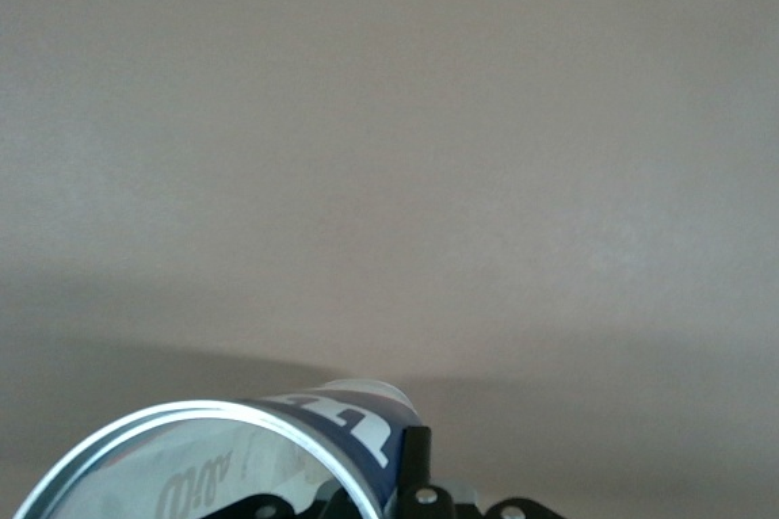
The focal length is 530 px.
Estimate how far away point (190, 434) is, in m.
0.170
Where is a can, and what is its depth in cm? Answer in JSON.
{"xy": [172, 462], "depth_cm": 16.9}
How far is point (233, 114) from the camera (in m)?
0.329
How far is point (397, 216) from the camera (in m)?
0.346
